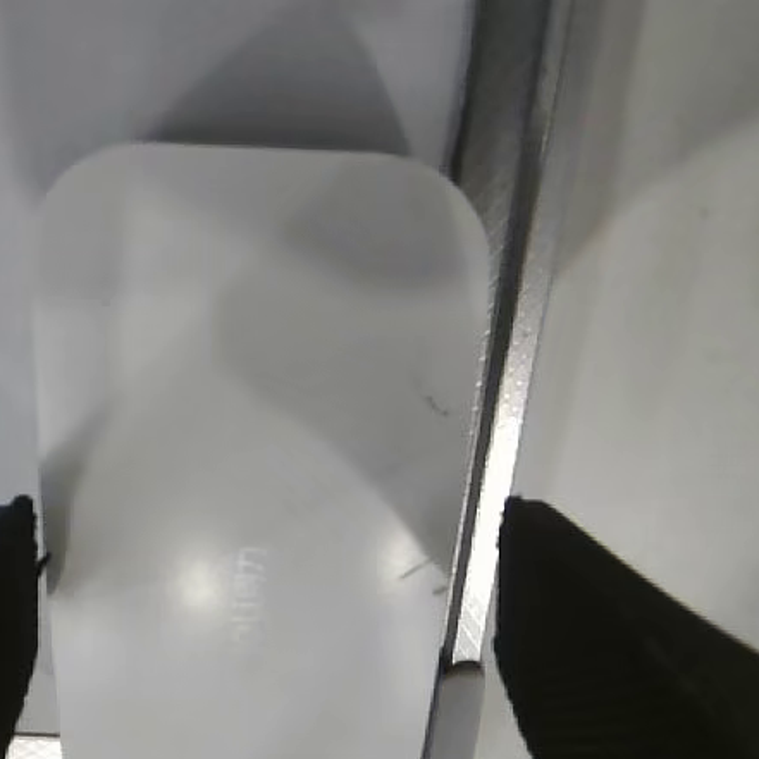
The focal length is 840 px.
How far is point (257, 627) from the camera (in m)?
0.132
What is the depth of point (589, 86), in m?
0.137
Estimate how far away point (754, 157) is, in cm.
14.2
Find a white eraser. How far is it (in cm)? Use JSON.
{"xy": [259, 484], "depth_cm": 12.3}
